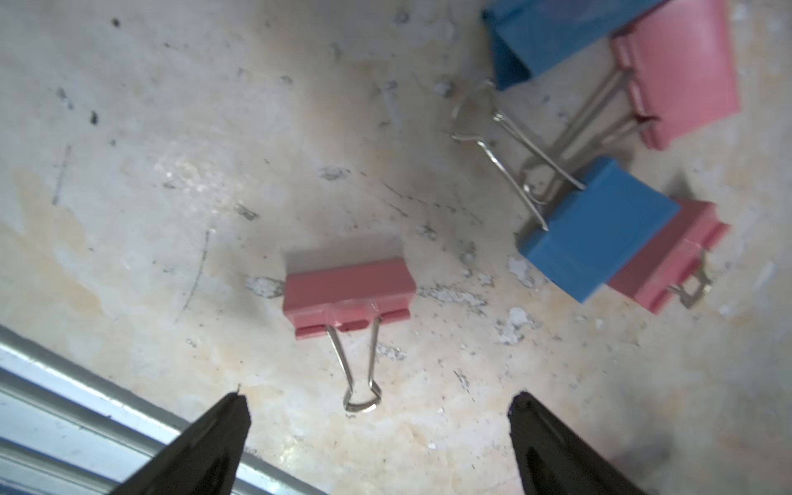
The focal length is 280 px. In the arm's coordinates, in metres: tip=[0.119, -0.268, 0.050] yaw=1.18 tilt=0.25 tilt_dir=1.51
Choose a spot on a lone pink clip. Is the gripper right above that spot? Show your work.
Lone pink clip: at (347, 291)
Spot straight below the gripper: (364, 330)
Gap right in the picture ~ -0.008 m
Gap up in the picture ~ 0.026 m
Picture right, in the arm's axes = (cos(yaw), sin(yaw)) = (cos(1.18), sin(1.18)) = (0.381, 0.925)
Picture up, in the arm's axes = (-sin(yaw), cos(yaw)) = (-0.925, 0.381)
Move = gap right * picture right + gap up * picture up = -0.008 * (0.381, 0.925) + 0.026 * (-0.925, 0.381) = (-0.027, 0.003) m
Target = tip + move = (0.119, -0.268) + (-0.027, 0.003) = (0.092, -0.265) m
Distance to move = sqrt((-0.027)**2 + 0.003**2) = 0.027 m
Lined up (within 0.02 m)? 0.027 >= 0.02, so no
